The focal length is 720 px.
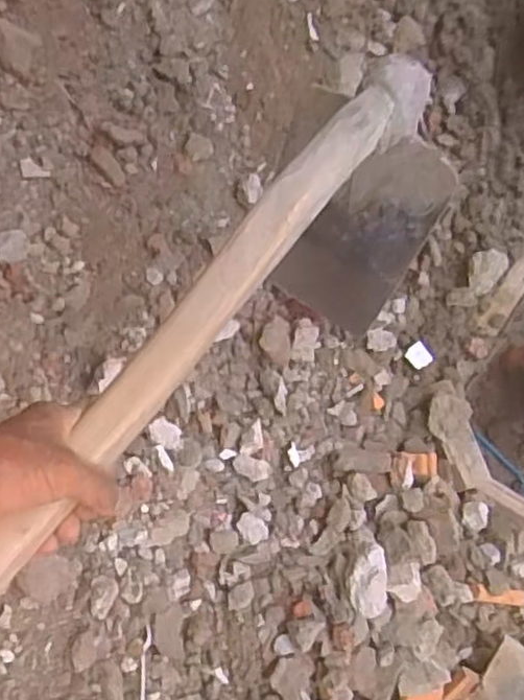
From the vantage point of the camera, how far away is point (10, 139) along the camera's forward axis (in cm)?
89.4

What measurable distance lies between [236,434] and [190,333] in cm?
42.3

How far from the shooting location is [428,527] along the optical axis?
909 millimetres

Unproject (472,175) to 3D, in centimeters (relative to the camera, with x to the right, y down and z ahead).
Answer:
(32.5, -26.9, 113.6)

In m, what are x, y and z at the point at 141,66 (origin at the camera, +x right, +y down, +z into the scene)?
(-0.151, -0.354, 0.919)

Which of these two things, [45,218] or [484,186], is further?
[484,186]

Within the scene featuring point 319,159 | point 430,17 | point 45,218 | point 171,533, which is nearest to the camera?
point 319,159

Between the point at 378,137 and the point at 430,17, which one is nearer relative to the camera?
the point at 378,137

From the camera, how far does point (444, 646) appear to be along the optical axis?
0.92 meters

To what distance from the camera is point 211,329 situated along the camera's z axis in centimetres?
50.6

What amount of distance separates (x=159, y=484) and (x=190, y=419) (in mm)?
97

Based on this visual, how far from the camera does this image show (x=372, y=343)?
1.01 m

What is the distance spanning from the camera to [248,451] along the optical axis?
89.7cm

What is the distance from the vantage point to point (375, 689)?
85.7 centimetres

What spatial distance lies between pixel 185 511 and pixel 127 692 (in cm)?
20.7

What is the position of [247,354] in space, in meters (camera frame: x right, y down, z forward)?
(-0.019, 0.007, 0.948)

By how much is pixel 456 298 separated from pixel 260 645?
1.853 ft

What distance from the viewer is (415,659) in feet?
2.90

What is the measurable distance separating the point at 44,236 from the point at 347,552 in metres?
0.55

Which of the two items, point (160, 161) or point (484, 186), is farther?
point (484, 186)

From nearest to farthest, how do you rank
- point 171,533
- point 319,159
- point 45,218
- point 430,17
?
point 319,159 → point 171,533 → point 45,218 → point 430,17

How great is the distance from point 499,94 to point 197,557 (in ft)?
2.73

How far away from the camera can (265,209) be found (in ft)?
1.73
